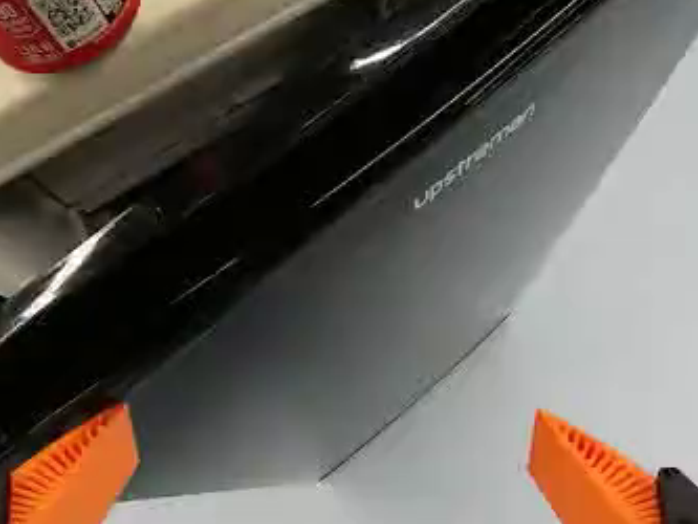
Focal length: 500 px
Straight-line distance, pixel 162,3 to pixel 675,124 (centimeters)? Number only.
116.5
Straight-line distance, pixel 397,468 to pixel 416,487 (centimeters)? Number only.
4.4
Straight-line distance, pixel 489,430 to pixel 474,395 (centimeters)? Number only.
6.6
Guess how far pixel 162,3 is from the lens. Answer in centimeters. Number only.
19.0
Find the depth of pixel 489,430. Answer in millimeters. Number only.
865
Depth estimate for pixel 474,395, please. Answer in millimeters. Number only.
893
